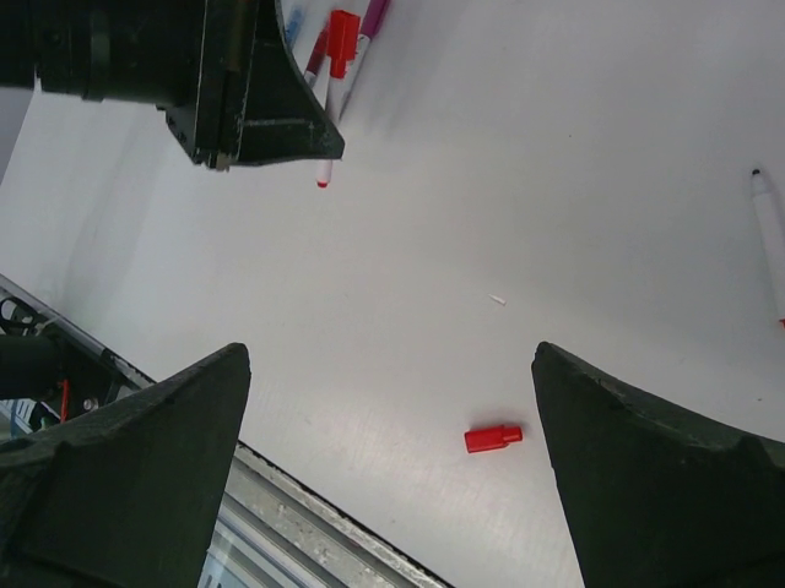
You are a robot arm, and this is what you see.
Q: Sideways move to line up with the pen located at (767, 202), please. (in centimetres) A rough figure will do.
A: right: 20cm
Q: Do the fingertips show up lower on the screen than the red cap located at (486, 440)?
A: no
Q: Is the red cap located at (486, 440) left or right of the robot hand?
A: right
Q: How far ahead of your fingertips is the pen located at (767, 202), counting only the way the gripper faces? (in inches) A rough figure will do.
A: 4in
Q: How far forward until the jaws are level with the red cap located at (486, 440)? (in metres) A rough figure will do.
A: 0.03m
